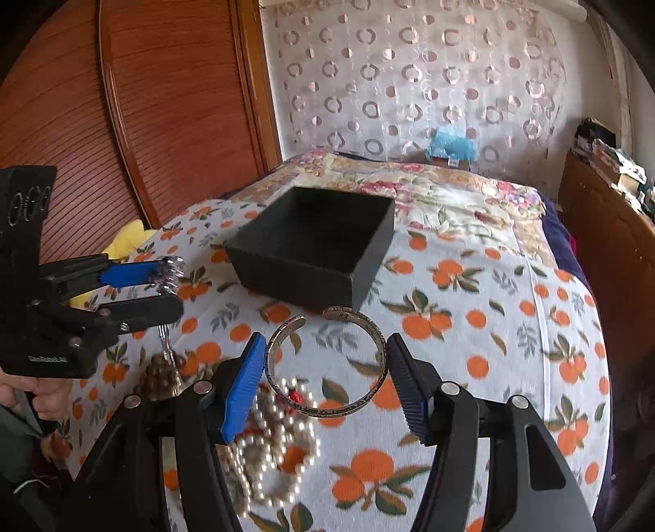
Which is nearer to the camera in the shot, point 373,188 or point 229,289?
point 229,289

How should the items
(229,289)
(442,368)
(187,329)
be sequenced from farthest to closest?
(229,289)
(187,329)
(442,368)

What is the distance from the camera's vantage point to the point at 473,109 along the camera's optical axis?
130.3 centimetres

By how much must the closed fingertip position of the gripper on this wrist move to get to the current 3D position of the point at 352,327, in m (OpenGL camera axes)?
(0.021, -0.007, -0.080)

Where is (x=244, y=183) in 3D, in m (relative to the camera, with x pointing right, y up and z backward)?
(-0.429, 0.489, -1.217)

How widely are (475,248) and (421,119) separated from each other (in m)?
1.80

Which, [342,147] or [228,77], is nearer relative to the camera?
[228,77]

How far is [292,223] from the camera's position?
30.4 centimetres

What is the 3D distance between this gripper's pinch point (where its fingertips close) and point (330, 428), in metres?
0.07

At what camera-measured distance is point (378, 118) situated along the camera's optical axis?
166.1 centimetres

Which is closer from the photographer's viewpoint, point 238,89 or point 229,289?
point 229,289

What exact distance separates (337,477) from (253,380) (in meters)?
0.10

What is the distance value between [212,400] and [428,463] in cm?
14.1

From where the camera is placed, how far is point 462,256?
254 mm

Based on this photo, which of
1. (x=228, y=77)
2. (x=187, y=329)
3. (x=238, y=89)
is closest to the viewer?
(x=187, y=329)

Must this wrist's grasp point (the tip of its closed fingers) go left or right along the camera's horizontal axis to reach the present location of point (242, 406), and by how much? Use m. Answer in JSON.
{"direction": "left", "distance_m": 0.032}

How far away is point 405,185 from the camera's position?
105.4cm

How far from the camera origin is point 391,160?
186.3cm

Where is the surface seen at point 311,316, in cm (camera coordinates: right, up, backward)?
(-1.3, -3.6, -22.3)

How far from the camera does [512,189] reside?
0.95 m

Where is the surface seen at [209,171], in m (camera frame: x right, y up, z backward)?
(-0.527, 0.475, -0.986)

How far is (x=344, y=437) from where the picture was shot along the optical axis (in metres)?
0.14

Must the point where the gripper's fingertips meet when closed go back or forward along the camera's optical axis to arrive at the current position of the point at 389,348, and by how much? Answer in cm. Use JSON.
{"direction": "back", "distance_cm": 1.8}

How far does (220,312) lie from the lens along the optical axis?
0.778ft

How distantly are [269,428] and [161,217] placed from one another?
3.162ft

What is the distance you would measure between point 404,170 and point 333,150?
3.528 ft

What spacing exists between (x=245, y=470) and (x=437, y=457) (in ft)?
0.45
